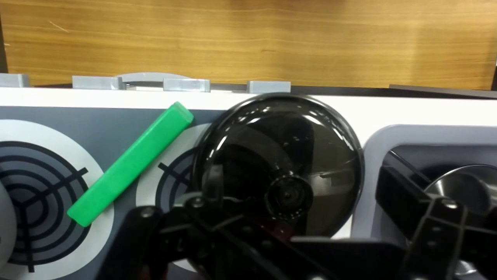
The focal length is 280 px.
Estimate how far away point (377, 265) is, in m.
0.085
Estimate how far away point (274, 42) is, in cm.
68.8
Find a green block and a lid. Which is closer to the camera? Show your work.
Green block: pixel (175, 119), depth ≈ 16.9 cm
Lid: pixel (278, 162), depth ≈ 19.2 cm
Comparison: 16.9 < 19.2
Answer: green block
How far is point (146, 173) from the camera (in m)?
0.201
